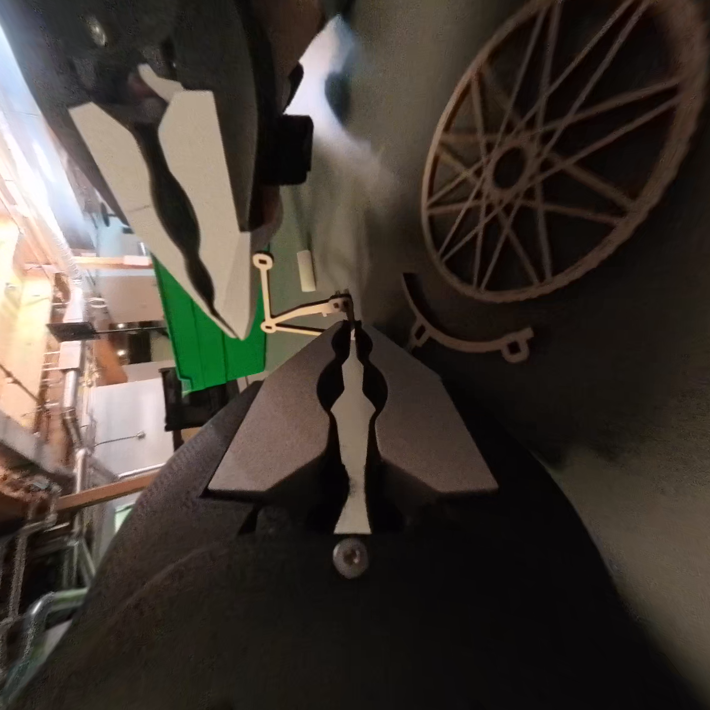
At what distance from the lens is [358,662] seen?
0.040 meters

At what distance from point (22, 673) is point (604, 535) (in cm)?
549.2

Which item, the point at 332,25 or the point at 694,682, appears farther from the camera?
the point at 332,25

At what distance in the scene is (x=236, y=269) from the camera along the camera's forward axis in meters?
0.126

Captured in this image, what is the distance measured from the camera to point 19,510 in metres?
3.527

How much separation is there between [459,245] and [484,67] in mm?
46

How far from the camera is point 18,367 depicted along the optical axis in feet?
14.264

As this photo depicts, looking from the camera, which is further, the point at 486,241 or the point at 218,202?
the point at 218,202

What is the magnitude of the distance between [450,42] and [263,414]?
0.123 m

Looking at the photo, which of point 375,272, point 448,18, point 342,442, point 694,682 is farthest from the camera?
point 342,442

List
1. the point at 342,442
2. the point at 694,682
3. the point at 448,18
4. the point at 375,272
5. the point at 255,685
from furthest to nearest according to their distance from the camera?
1. the point at 342,442
2. the point at 375,272
3. the point at 448,18
4. the point at 694,682
5. the point at 255,685

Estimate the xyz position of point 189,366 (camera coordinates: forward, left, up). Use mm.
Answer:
(345, 192, -13)

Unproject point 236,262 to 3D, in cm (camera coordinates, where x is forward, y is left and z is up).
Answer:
(12.3, 4.9, 3.8)

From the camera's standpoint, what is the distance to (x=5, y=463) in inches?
129.40

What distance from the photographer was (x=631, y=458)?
0.064 m

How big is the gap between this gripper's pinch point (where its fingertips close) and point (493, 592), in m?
0.120

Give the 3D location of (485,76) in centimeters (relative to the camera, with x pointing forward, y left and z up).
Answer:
(8.1, -3.6, 7.6)

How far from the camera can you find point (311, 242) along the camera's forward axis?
0.206 metres

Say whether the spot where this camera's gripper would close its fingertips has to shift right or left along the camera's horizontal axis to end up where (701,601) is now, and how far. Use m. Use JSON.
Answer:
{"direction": "right", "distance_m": 0.066}

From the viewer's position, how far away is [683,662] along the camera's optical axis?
0.060m

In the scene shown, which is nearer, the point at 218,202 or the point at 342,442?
the point at 218,202

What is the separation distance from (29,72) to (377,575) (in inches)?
7.22

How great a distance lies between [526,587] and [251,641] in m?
0.042

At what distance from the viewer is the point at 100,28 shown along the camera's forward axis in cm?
8.5

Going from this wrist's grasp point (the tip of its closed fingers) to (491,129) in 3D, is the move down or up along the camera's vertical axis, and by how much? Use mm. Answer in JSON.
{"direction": "up", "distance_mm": 47}

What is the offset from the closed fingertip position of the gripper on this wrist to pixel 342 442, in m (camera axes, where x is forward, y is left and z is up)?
(0.053, 0.009, -0.075)

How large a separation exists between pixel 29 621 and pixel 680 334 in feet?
17.840
